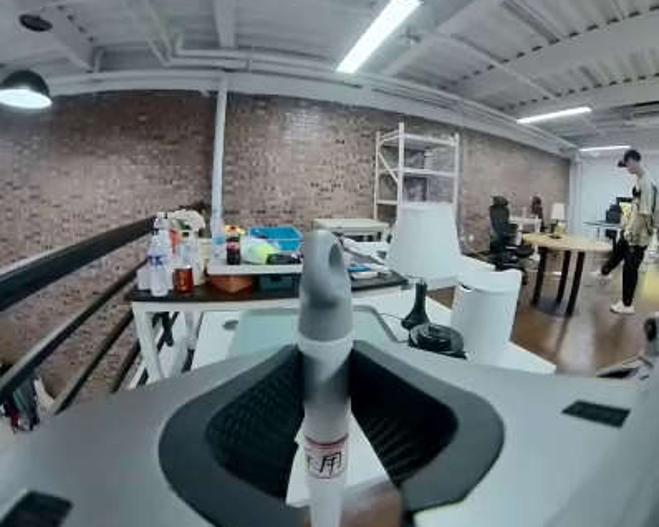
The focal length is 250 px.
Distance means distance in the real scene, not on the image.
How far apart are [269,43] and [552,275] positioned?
5.348m

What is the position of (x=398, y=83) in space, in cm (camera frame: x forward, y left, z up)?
(266.1, -92.6, 232.1)

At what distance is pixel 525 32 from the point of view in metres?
1.600

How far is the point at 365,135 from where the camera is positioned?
324.3 cm

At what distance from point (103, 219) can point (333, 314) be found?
352.2 cm

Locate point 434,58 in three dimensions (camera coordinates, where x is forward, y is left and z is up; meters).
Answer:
(2.535, -1.480, 2.732)

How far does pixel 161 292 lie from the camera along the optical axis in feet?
2.812

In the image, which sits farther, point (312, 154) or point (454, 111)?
point (454, 111)

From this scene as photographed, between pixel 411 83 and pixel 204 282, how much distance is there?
3.395 m

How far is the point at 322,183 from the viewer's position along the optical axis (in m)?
3.210

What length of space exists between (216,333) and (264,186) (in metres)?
2.630

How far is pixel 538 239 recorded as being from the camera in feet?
7.606

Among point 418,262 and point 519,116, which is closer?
point 418,262

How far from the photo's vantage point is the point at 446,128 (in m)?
3.658

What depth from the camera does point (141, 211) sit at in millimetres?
2476

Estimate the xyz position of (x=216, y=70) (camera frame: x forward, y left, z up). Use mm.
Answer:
(2213, 1360, 2213)

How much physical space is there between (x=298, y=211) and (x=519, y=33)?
353.9 centimetres

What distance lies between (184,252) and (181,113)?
2.473 metres

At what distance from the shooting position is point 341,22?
6.206ft

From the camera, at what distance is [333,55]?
2.598 m

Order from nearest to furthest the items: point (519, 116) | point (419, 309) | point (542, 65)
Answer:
point (419, 309) < point (542, 65) < point (519, 116)

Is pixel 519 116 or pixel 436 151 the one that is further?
pixel 519 116

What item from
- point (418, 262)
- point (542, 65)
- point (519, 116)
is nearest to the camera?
point (418, 262)
